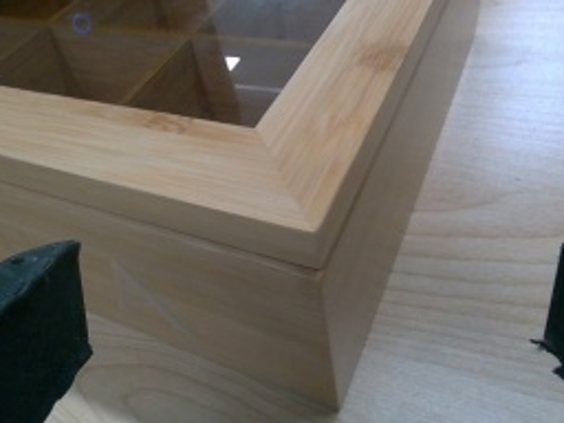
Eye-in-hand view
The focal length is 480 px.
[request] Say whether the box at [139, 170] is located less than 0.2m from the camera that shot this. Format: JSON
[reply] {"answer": true}
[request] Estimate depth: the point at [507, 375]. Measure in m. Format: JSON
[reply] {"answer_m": 0.148}
